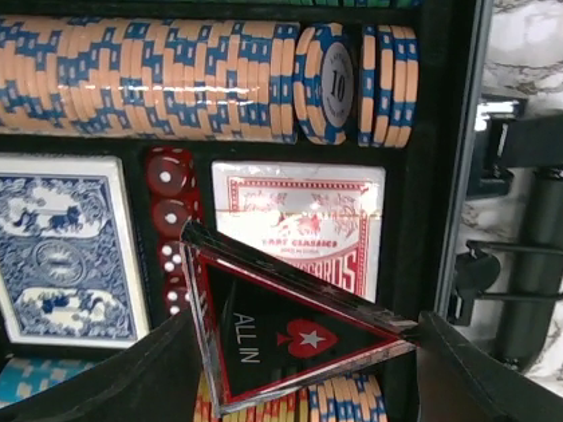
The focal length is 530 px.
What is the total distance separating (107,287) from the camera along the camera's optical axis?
233 millimetres

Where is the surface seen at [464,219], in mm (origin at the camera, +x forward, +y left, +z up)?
(226, -81, -4)

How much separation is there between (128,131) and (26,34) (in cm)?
4.1

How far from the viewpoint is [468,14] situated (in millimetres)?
152

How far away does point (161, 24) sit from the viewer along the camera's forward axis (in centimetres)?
17.7

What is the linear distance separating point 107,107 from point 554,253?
17.4cm

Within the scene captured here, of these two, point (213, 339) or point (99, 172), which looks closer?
point (213, 339)

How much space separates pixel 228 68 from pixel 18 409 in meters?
0.117

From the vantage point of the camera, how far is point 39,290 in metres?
0.237

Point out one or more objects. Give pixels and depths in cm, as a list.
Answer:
- red deck (306, 217): 20.7 cm
- blue deck (47, 245): 22.7 cm
- case handle (539, 253): 20.3 cm

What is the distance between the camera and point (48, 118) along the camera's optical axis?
18.5 centimetres

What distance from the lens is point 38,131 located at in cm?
19.3

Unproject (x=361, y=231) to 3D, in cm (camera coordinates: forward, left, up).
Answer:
(20.6, -3.2, -0.8)

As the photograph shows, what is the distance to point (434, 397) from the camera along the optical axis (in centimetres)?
11.8

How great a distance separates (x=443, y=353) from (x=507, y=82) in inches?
5.25

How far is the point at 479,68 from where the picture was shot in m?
0.153

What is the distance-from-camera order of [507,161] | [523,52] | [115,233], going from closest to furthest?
[507,161]
[523,52]
[115,233]

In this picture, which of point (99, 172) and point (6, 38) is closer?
point (6, 38)
